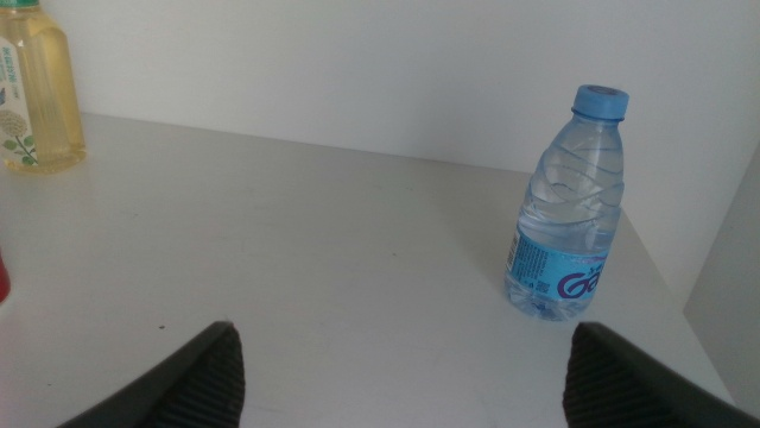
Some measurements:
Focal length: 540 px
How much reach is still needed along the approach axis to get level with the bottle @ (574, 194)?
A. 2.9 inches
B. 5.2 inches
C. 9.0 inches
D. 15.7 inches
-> C. 9.0 inches
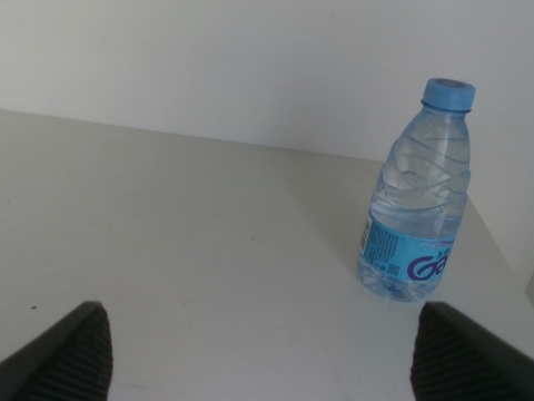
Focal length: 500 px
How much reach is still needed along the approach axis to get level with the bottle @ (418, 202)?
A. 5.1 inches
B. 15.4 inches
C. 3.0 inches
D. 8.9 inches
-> D. 8.9 inches
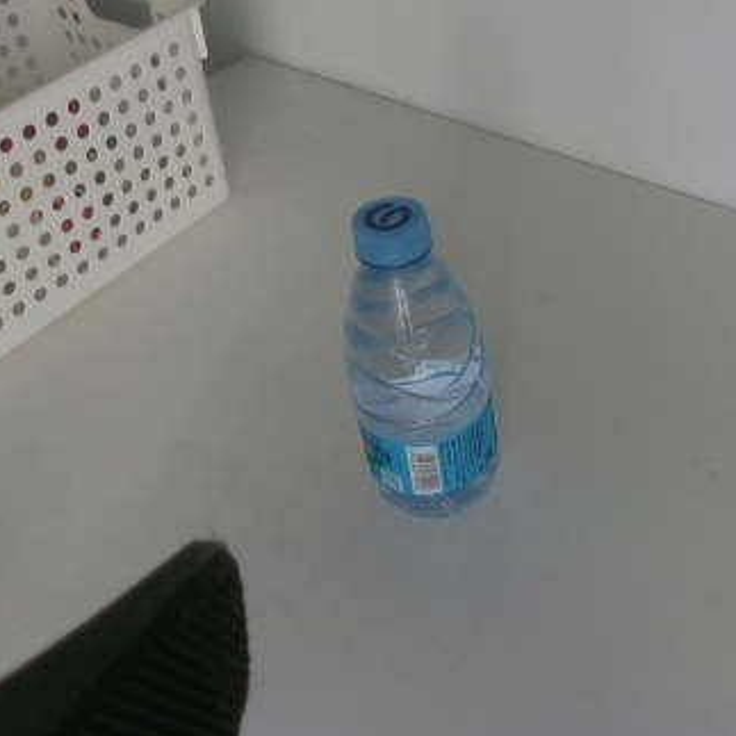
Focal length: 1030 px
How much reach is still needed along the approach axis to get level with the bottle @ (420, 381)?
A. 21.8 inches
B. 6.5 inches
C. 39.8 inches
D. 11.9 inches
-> D. 11.9 inches
